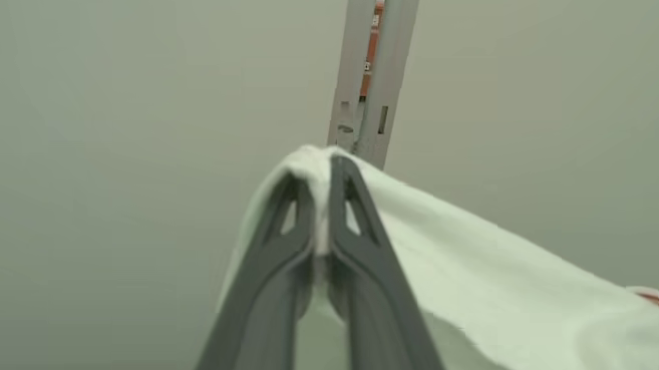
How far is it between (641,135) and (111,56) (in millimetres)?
664

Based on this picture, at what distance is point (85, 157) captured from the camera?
535 millimetres

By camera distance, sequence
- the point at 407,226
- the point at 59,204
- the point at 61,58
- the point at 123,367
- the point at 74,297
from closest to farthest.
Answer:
1. the point at 407,226
2. the point at 61,58
3. the point at 59,204
4. the point at 74,297
5. the point at 123,367

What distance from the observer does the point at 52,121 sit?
51.2 centimetres

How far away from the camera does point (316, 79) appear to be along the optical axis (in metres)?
0.55

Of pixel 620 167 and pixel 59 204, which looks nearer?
pixel 59 204

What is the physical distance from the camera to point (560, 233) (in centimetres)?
69.2

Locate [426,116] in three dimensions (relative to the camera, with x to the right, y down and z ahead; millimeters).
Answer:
(118, -83, 589)

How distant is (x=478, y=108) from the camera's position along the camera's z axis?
0.60 meters

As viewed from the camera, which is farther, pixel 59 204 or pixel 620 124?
pixel 620 124

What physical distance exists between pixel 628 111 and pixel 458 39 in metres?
0.26

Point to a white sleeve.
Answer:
[516,301]

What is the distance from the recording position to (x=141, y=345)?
2.130ft

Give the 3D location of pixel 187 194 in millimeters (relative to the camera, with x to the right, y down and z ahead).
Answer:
(-169, 10, 575)

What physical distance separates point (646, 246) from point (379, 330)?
80.4 cm

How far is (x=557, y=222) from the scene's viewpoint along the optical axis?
0.68 metres

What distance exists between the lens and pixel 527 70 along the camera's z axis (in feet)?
1.93

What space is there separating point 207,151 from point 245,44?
0.433 ft
